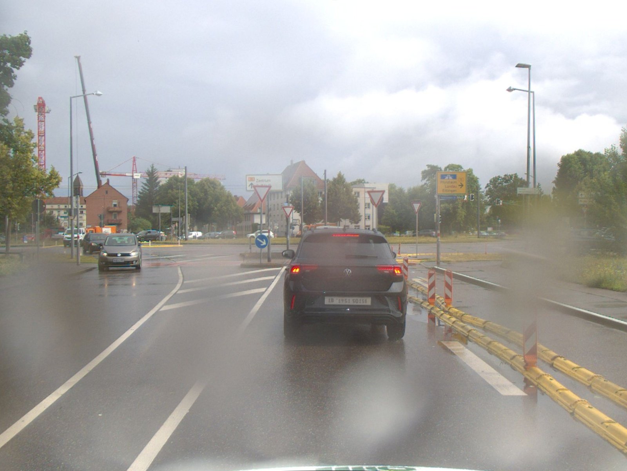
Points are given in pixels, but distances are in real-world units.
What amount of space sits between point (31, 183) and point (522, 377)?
142ft

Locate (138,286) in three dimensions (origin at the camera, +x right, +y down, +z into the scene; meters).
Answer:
(-7.80, 2.15, 28.56)

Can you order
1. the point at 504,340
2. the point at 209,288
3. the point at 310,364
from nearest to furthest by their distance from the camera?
the point at 310,364
the point at 504,340
the point at 209,288

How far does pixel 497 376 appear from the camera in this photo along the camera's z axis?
22.7 ft

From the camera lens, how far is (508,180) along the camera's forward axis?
101 feet

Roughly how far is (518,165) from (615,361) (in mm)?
24192

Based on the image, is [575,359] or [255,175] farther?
[255,175]

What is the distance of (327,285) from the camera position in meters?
8.54

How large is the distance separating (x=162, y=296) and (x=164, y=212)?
59.8 m

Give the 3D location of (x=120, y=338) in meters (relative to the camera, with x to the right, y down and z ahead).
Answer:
(-2.79, 1.43, 9.28)

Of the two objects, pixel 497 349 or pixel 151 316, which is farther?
pixel 151 316

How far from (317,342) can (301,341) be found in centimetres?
27

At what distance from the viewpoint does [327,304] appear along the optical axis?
28.0ft

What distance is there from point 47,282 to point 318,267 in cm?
1654

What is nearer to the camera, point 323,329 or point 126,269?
point 323,329

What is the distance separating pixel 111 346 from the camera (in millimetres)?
8751

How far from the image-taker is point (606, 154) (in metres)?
30.9

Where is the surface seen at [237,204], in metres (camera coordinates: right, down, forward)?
(-3.72, -1.45, 31.12)

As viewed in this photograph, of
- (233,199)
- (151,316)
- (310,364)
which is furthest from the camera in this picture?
(233,199)

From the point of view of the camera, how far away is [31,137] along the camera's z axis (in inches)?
1696

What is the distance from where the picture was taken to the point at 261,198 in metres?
27.3

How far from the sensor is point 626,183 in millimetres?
30249

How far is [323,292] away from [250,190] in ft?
75.7
